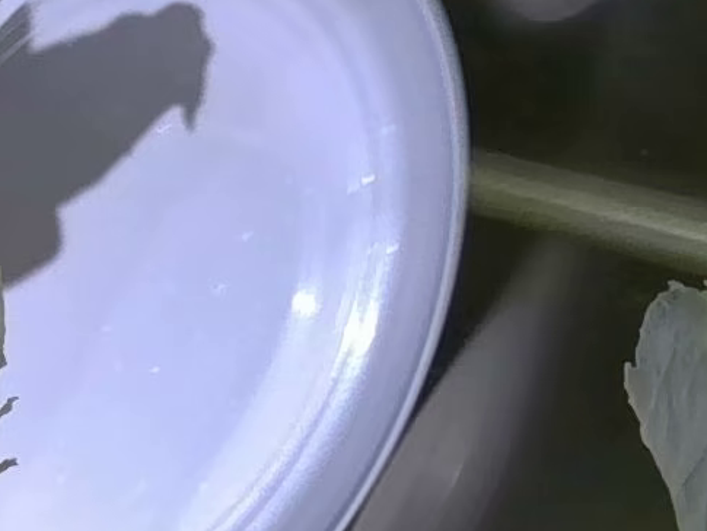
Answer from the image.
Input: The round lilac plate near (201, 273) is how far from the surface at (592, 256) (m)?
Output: approximately 0.133 metres
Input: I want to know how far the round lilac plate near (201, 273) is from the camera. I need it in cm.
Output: approximately 26.0 centimetres
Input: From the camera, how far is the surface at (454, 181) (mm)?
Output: approximately 285 millimetres
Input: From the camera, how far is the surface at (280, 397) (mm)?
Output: approximately 287 millimetres
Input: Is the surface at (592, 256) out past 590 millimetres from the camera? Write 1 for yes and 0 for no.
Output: 0
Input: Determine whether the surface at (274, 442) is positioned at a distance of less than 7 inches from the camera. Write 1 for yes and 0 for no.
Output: 0
